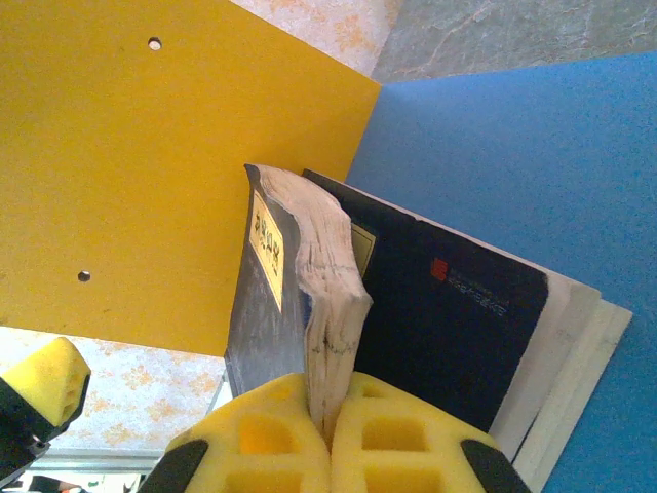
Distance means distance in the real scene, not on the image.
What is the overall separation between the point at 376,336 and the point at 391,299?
0.01m

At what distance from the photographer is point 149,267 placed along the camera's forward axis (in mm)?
229

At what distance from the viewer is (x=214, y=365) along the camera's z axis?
0.80 meters

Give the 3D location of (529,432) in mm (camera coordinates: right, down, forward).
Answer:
(47, 46, 96)

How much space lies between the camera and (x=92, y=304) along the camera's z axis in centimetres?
22.4

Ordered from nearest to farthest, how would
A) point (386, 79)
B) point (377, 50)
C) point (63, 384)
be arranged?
point (63, 384) → point (386, 79) → point (377, 50)

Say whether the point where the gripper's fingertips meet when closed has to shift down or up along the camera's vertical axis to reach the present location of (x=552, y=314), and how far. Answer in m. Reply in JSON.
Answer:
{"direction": "up", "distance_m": 0.020}

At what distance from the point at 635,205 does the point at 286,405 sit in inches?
4.14

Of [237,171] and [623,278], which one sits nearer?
[623,278]

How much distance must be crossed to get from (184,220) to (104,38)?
9.7 centimetres

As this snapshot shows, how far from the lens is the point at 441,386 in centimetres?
10.9

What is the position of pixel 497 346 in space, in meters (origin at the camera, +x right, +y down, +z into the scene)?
(0.040, 0.025, 0.097)

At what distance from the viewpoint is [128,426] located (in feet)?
2.57

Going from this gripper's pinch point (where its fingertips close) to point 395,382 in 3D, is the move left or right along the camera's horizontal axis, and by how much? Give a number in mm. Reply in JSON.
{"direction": "right", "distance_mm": 19}

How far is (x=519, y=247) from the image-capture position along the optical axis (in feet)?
0.45

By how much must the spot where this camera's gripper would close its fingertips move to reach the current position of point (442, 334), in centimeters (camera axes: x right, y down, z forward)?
(3.1, -1.0, 1.9)

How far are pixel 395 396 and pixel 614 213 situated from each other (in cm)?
8.5

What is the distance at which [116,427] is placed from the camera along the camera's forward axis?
30.44 inches

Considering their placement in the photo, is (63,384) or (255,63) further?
(63,384)

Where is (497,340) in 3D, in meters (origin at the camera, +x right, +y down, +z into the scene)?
(0.040, 0.024, 0.097)

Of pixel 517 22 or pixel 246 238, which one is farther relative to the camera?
pixel 517 22

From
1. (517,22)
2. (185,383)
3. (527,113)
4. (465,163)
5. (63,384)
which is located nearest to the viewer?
(527,113)

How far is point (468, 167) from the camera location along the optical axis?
0.551 feet

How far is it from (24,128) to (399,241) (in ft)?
0.61

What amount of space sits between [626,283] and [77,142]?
0.23m

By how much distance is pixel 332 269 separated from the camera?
0.08 metres

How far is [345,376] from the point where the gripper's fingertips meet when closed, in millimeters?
19
